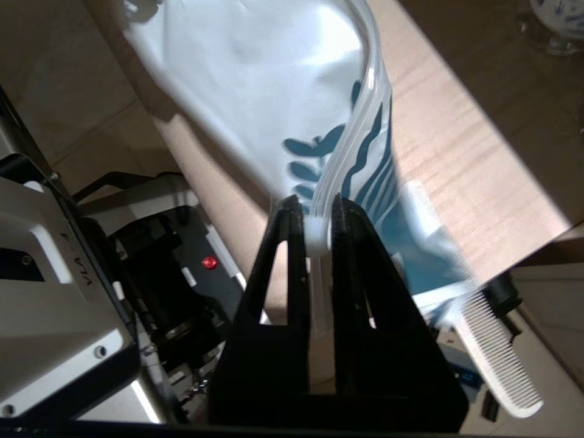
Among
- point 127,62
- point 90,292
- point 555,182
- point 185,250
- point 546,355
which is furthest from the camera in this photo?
point 546,355

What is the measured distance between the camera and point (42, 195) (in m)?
0.39

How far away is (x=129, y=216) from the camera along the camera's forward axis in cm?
82.0

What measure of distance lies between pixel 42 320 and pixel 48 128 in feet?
3.67

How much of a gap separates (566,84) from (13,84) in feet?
4.75

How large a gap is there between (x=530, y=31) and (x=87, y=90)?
1.23 metres

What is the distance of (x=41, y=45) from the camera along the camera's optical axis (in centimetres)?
121.0

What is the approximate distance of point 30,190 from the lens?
14.45 inches

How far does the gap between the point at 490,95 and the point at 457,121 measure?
0.103 feet

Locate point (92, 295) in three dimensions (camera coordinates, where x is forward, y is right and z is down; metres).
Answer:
(0.360, -0.186, 0.071)

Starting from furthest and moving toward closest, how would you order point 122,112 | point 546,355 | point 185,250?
1. point 122,112
2. point 546,355
3. point 185,250

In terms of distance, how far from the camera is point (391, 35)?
0.29m

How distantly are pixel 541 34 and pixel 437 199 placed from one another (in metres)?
0.14

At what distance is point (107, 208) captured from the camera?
0.82m

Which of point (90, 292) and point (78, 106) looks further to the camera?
point (78, 106)

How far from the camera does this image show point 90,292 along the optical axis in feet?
1.17

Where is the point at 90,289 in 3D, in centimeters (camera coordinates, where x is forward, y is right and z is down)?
(36.3, -19.0, 6.6)

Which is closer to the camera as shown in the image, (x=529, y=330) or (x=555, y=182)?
(x=555, y=182)

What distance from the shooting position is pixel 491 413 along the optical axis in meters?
0.92

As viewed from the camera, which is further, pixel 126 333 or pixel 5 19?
pixel 5 19

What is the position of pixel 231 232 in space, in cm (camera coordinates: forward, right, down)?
(28.6, -4.4, 0.9)

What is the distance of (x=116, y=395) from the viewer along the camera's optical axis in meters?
0.35

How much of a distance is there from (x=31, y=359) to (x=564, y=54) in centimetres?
45.6
